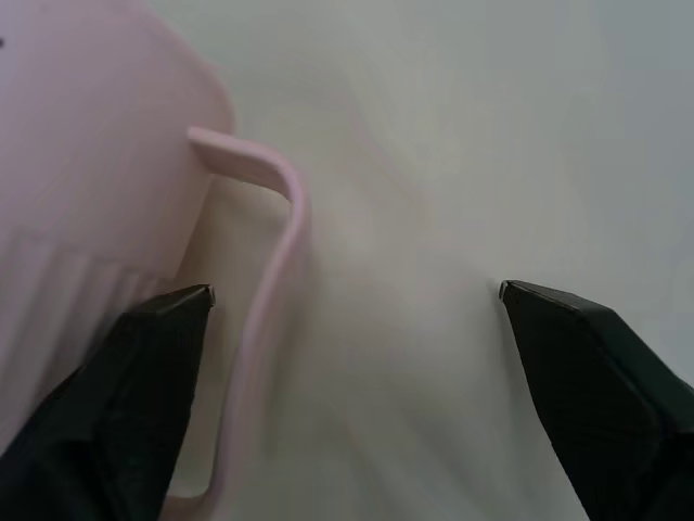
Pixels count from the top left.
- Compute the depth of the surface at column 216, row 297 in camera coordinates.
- Around 111 mm
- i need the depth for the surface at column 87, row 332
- Around 72 mm
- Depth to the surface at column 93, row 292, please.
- Around 74 mm
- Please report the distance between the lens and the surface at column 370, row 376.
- Around 107 mm
